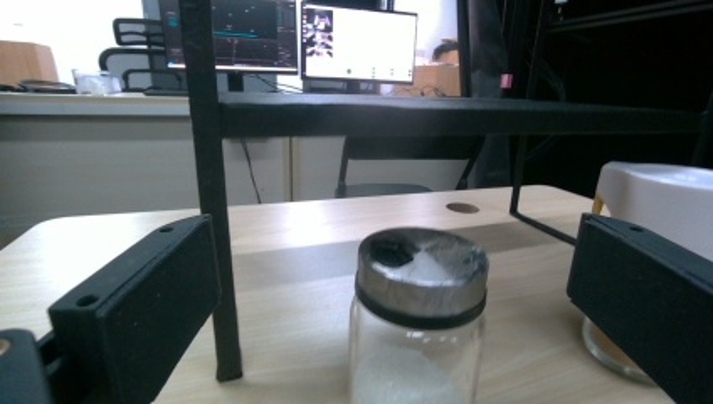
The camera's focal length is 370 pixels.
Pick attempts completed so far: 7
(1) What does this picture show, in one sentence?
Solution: A glass shaker jar with a metal top stands on a light wooden table between two black gripper jaws, with a black metal frame behind it and computer monitors in the background.
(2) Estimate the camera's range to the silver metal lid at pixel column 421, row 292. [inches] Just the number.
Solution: 5.8
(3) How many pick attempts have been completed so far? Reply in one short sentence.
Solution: So far, 7 pick attempts have been completed.
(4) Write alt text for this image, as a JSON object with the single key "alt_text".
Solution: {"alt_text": "Open black gripper jaws on either side of a metal-topped glass jar on a wooden table in an office."}
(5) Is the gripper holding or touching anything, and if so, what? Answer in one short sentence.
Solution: The gripper's jaws are open and don't appear to be holding anything.
